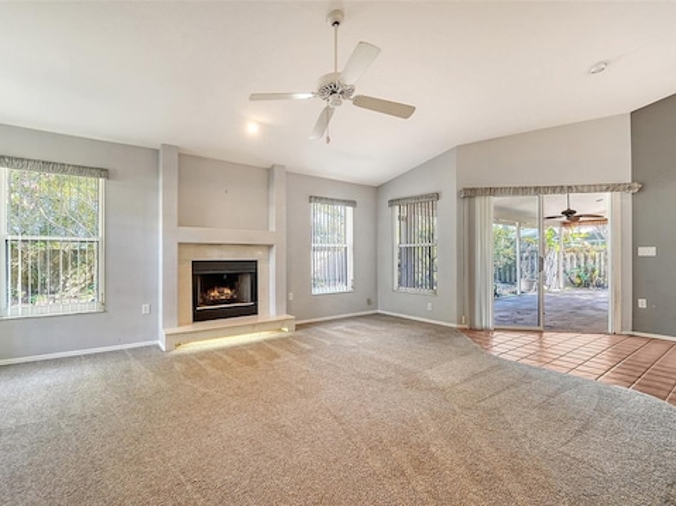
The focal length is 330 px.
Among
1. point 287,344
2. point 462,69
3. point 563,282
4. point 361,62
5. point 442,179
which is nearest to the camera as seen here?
point 361,62

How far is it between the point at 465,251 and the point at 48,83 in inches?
223

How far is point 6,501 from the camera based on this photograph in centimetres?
146

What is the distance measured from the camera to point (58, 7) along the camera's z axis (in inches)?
83.6

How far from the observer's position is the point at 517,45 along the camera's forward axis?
3.18 meters

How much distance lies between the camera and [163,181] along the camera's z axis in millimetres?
4120

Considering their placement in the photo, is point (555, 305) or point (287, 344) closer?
point (287, 344)

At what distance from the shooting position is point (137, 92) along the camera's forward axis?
3085mm

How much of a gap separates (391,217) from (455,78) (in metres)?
3.23

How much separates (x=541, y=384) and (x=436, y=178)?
3.65 metres

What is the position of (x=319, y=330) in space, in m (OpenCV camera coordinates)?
(-0.33, 1.24, 5.20)

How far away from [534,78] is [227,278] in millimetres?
4638

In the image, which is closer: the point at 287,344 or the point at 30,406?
the point at 30,406

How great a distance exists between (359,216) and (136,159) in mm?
3977

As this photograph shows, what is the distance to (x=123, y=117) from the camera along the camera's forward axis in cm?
345

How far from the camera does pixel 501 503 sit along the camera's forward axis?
1632 millimetres

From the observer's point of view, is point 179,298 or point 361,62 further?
point 179,298

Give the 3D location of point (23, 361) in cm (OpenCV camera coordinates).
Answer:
(-354, 122, 333)

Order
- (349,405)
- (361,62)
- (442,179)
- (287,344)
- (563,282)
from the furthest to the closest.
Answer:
1. (563,282)
2. (442,179)
3. (287,344)
4. (349,405)
5. (361,62)

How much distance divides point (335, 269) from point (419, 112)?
124 inches

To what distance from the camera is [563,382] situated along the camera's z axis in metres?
3.21

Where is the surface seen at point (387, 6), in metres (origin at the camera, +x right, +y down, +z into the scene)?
(0.35, -1.86, 2.51)

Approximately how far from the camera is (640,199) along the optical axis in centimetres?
508
